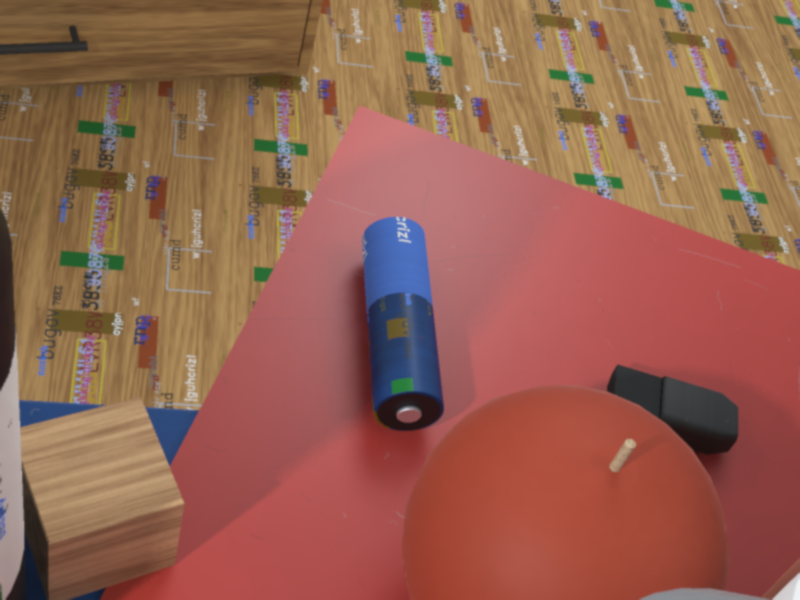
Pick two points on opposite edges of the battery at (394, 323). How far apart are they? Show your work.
Real size ≈ 2.0 cm
Edge pixels: (368, 326), (434, 321)
Size in the image = sqrt((434 - 368)^2 + (326 - 321)^2) = 66 px
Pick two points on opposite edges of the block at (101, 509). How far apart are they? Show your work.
Real size ≈ 4.6 cm
Edge pixels: (71, 414), (124, 580)
Size in the image = sqrt((124 - 71)^2 + (580 - 414)^2) = 174 px
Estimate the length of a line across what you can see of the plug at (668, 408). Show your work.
Real size ≈ 4.2 cm
Edge pixels: (607, 388), (737, 431)
Size in the image = sqrt((737 - 607)^2 + (431 - 388)^2) = 137 px
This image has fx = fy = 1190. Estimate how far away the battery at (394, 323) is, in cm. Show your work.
Distance from the camera = focal length * real size / size in the image = 1190 * 2.0 / 66 = 36.1 cm
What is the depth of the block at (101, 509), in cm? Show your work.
Distance from the camera = focal length * real size / size in the image = 1190 * 4.6 / 174 = 31.5 cm
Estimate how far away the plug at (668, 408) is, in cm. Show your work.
Distance from the camera = focal length * real size / size in the image = 1190 * 4.2 / 137 = 36.5 cm
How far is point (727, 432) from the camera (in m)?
0.371
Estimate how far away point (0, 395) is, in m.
0.207
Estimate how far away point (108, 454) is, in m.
0.295
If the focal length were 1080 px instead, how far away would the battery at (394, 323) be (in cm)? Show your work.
Distance from the camera = focal length * real size / size in the image = 1080 * 2.0 / 66 = 32.7 cm
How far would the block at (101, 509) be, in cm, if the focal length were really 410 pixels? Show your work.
Distance from the camera = focal length * real size / size in the image = 410 * 4.6 / 174 = 10.8 cm
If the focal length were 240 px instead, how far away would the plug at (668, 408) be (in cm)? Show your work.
Distance from the camera = focal length * real size / size in the image = 240 * 4.2 / 137 = 7.4 cm
